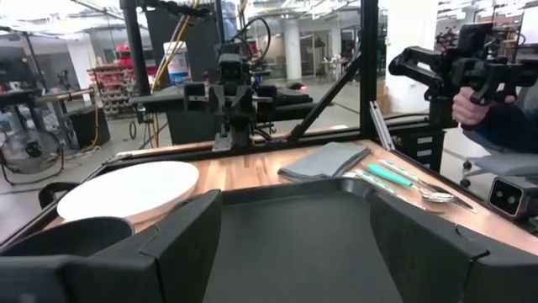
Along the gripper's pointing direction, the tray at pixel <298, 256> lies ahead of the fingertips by 181 millimeters.
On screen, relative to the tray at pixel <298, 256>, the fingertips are higher.
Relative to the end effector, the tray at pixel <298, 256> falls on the right.
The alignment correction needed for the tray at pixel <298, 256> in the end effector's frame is 23 millimeters to the right and 182 millimeters down.
